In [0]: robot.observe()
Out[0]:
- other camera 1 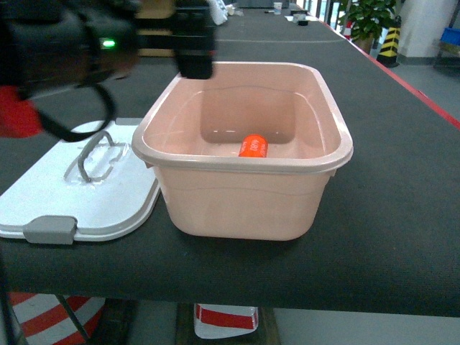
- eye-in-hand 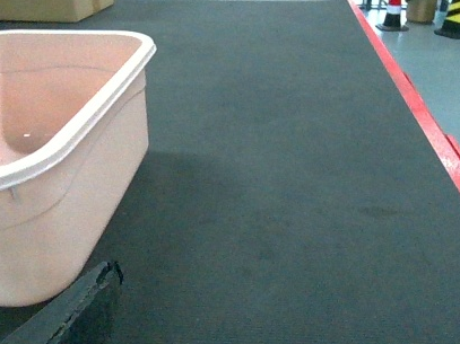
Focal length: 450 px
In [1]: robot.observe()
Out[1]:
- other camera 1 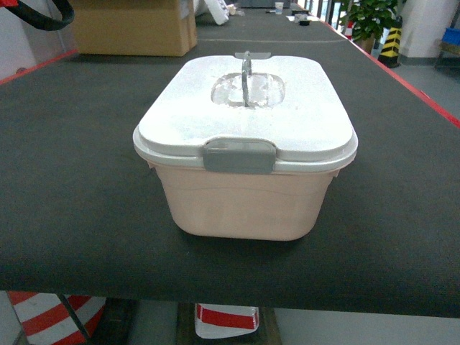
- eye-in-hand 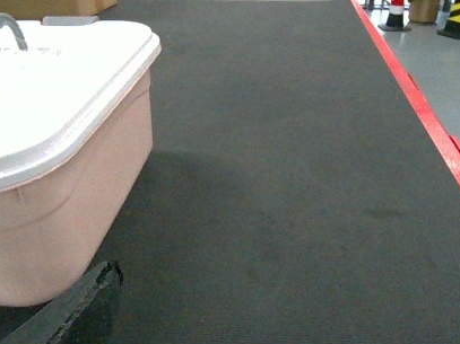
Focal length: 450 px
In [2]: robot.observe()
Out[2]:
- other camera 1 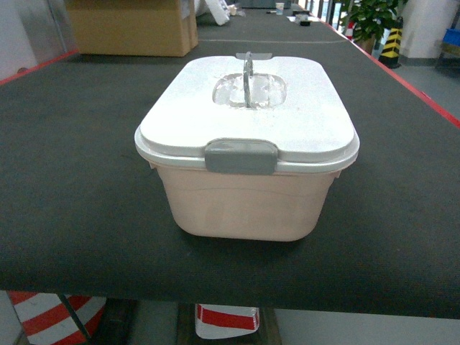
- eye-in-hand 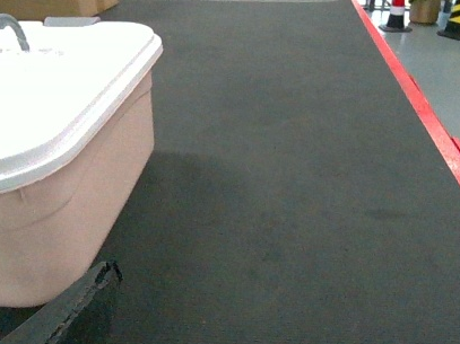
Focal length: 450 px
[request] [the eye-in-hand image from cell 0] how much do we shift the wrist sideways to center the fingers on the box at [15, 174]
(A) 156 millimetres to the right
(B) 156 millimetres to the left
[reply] B
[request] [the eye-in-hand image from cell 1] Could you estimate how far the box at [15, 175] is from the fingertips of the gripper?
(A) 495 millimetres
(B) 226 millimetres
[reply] B
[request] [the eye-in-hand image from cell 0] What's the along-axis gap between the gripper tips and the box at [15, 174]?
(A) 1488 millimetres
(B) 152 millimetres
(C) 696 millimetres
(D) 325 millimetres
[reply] B
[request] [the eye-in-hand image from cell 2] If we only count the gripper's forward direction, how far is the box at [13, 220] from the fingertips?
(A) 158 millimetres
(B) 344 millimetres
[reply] A
